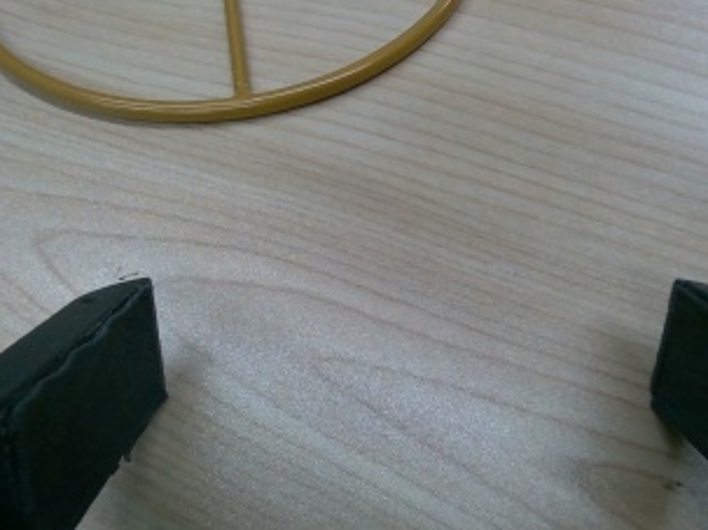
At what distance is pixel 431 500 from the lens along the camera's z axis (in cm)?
8.6

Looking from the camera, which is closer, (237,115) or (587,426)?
(587,426)

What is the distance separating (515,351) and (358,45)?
9.0 cm

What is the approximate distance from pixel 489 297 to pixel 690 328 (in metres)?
0.04

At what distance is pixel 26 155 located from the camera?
0.397 ft

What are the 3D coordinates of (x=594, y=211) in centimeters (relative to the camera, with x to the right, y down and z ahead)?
(5.3, -1.2, 11.1)

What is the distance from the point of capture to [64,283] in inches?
4.16

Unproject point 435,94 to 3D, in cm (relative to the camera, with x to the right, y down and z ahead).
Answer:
(2.1, -4.3, 12.7)

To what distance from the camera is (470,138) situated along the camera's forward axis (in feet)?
0.40

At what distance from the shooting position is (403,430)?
3.59 inches

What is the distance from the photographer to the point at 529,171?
11.6 cm

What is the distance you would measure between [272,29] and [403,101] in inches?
1.74

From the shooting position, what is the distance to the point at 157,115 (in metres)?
0.12

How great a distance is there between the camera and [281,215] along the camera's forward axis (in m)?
0.11

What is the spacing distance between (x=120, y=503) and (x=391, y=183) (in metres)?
0.08

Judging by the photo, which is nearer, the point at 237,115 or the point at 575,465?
the point at 575,465

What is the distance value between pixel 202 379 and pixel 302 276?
2.8 centimetres

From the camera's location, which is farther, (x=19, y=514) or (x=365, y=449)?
(x=365, y=449)

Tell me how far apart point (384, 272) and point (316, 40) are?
0.234 feet

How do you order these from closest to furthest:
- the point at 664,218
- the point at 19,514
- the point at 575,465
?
the point at 19,514
the point at 575,465
the point at 664,218

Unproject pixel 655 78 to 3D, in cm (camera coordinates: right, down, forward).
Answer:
(7.8, -4.8, 12.8)

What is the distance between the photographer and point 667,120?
0.401ft

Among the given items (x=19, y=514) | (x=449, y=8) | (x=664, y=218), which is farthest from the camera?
(x=449, y=8)
